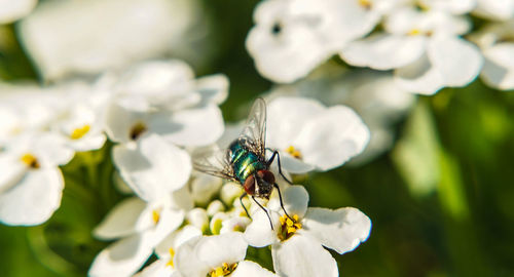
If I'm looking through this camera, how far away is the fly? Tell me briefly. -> About 91 mm from the camera.
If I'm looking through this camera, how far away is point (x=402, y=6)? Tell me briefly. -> About 100 mm from the camera.
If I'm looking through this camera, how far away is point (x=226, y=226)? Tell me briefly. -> About 87 mm from the camera.
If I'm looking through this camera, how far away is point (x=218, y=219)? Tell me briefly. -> About 88 mm from the camera.
